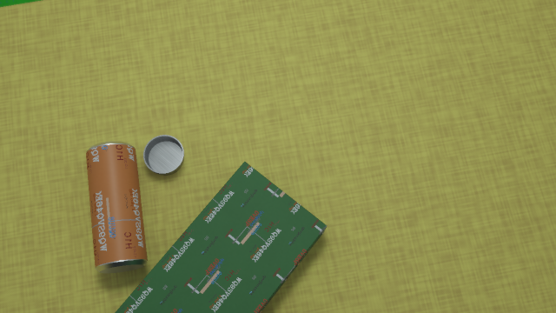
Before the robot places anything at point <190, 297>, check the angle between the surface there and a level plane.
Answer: 0°.
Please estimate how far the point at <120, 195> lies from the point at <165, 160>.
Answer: 0.078 m.
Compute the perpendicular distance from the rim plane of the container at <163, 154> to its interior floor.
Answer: 0.014 m.
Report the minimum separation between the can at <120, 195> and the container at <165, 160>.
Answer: 0.008 m.
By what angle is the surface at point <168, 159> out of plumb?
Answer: 90°.
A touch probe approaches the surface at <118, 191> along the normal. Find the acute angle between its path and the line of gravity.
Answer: 22°.
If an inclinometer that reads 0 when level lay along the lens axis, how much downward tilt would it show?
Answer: 73°.
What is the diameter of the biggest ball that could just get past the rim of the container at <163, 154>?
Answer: 0.043 m.
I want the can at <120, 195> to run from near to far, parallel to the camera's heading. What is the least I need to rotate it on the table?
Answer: 10°.
